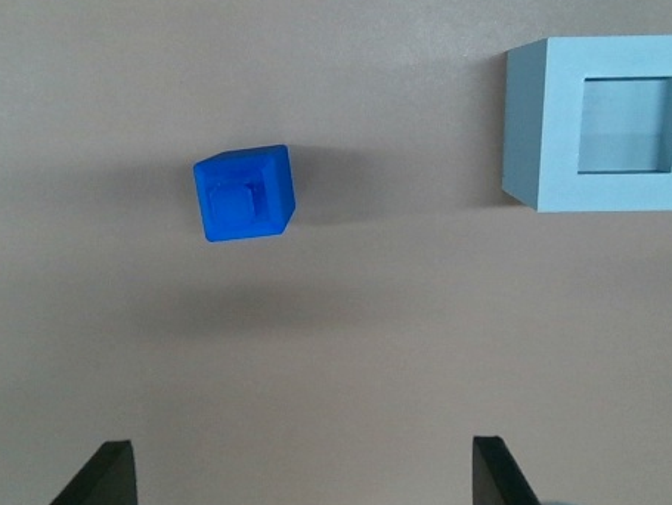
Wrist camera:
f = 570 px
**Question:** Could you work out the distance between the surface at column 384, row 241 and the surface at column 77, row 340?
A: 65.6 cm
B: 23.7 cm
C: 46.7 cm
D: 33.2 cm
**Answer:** B: 23.7 cm

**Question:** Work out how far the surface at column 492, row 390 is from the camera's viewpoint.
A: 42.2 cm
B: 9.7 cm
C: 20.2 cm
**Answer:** A: 42.2 cm

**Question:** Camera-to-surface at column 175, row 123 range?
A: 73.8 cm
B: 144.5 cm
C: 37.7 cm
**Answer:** C: 37.7 cm

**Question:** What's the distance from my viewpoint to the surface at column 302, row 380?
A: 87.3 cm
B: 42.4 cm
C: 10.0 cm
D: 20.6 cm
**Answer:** B: 42.4 cm

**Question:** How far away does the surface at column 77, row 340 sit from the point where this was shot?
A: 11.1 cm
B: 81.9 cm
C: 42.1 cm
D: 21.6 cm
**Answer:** C: 42.1 cm

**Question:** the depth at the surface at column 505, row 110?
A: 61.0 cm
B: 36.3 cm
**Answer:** B: 36.3 cm

